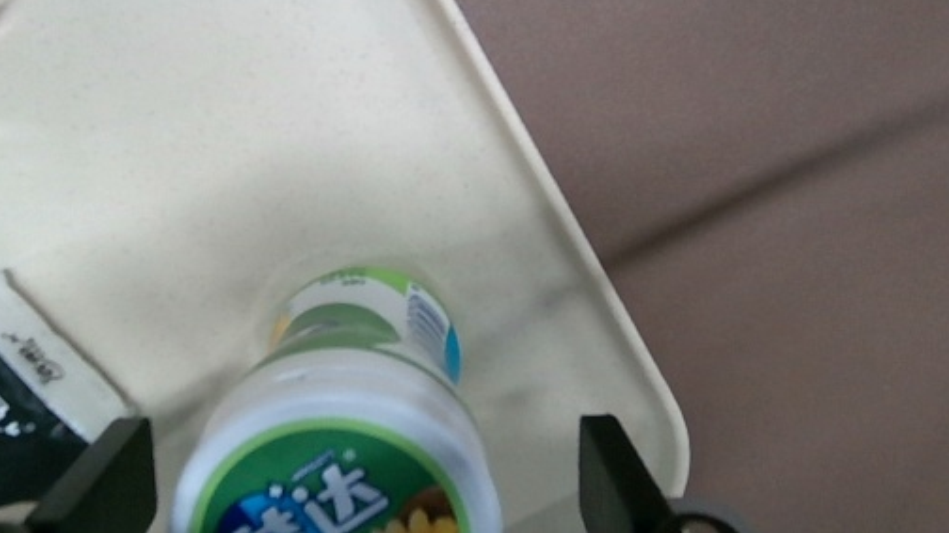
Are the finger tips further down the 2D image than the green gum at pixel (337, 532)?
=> no
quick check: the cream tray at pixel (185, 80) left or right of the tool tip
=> left
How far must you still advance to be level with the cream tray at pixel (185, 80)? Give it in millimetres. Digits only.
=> 41
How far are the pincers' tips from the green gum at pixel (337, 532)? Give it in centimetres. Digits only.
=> 3.9
